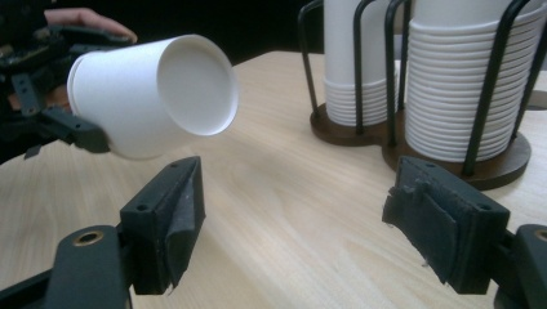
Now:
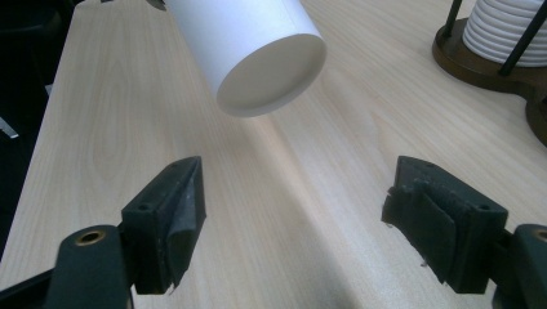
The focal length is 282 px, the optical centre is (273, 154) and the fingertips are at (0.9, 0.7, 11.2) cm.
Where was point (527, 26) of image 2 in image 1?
[355, 100]
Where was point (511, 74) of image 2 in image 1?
[364, 132]
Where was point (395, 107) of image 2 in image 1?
[292, 179]
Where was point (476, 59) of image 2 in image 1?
[341, 128]
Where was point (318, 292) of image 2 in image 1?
out of view
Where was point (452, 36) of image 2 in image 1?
[321, 116]
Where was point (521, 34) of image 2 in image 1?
[355, 105]
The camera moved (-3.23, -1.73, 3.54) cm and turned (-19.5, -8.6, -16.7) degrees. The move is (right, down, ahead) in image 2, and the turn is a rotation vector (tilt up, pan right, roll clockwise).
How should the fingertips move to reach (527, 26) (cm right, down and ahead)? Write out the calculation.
Match in image 1: (355, 100)
Lens distortion: small
Without the rotation = (355, 100) rotated by (19.5, 8.6, 16.7) degrees = (447, 23)
Parallax in x = 447 - 527 = -80 px
Pixels from centre = 447 - 273 = 174 px
Depth = (focal length × move right - pixels from centre × move ahead) / parallax = (282 × (-3.23) - 174 × 3.54) / (-80) = (-910.86 - 615.96) / (-80) = -1526.82 / (-80) = 19.1 cm
Right of the camera ≈ 17.3 cm
Down from the camera ≈ -8.8 cm
Offset = (right, down, depth) - fingertips = (17.3, -8.8, 19.1) - (0.9, 0.7, 11.2) = (16.4, -9.5, 7.9) cm
Would closing now pinch that exact spot? no
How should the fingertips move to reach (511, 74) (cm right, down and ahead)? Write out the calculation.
Match in image 1: (364, 132)
Lens distortion: small
Without the rotation = (364, 132) rotated by (19.5, 8.6, 16.7) degrees = (440, 64)
Parallax in x = 440 - 511 = -71 px
Pixels from centre = 440 - 273 = 167 px
Depth = (focal length × move right - pixels from centre × move ahead) / parallax = (282 × (-3.23) - 167 × 3.54) / (-71) = (-910.86 - 591.18) / (-71) = -1502.04 / (-71) = 21.2 cm
Right of the camera ≈ 18.2 cm
Down from the camera ≈ -6.1 cm
Offset = (right, down, depth) - fingertips = (18.2, -6.1, 21.2) - (0.9, 0.7, 11.2) = (17.3, -6.8, 10.0) cm
Would closing now pinch that exact spot? no
